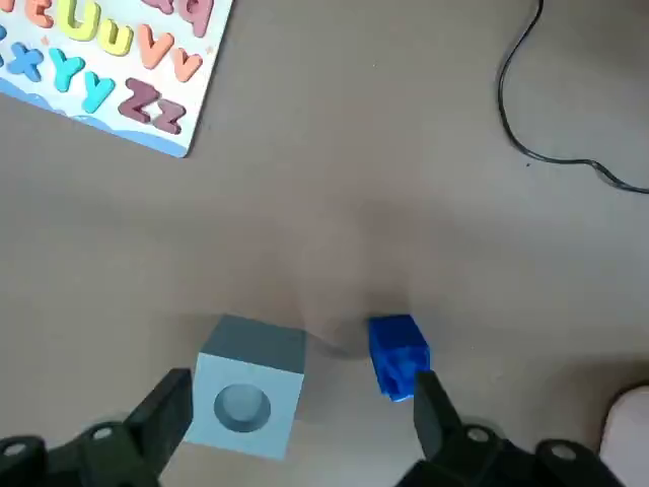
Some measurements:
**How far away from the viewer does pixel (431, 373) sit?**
13.1 cm

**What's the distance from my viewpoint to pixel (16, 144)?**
35.1 cm

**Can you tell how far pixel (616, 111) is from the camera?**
36.0 cm

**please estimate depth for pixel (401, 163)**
36.6 cm

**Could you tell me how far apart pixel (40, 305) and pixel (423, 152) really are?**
40.5 cm

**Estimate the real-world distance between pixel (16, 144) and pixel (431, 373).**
40.6 cm

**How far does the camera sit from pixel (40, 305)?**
39.0 cm

